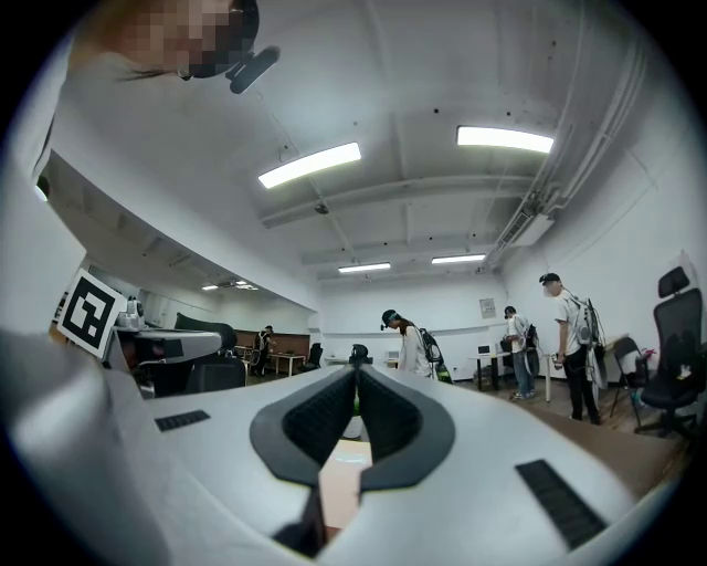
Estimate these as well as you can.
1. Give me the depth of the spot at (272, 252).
340.8 cm
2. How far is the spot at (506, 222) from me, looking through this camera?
280.6 cm
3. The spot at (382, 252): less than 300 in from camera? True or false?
True
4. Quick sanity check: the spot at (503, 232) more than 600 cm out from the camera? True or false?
False
